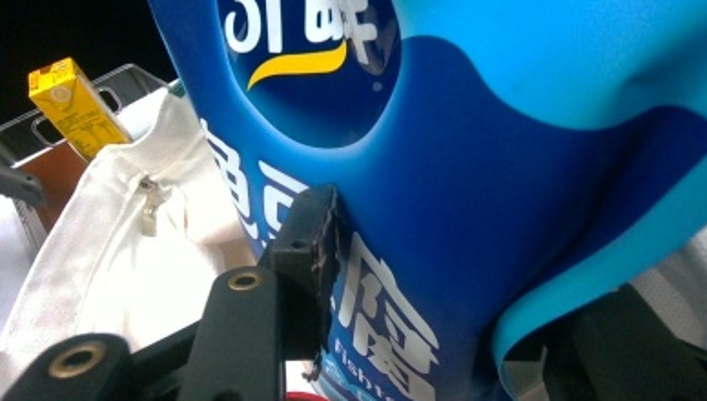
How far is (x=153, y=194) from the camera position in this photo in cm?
24.0

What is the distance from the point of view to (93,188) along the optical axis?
219mm

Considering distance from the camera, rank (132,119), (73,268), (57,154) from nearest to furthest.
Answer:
(73,268), (57,154), (132,119)

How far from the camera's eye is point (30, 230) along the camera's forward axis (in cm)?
28.0

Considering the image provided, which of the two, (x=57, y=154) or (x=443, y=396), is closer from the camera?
(x=443, y=396)

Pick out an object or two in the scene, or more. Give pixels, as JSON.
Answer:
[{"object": "pouch", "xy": [481, 164]}]

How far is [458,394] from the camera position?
0.298ft

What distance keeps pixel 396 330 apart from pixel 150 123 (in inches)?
18.06

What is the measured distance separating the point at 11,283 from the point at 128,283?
210 mm

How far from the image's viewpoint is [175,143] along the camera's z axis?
0.224 m

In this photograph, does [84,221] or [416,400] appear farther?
[84,221]

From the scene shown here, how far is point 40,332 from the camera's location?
18.5 cm

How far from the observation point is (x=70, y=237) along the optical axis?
0.208m

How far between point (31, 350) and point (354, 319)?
167mm

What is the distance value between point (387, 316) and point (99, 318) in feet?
0.593

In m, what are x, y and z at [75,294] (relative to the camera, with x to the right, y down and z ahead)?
(-0.142, 0.048, 0.202)

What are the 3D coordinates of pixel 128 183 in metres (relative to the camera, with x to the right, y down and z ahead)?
(-0.132, -0.010, 0.232)

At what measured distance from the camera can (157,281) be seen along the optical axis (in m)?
0.215
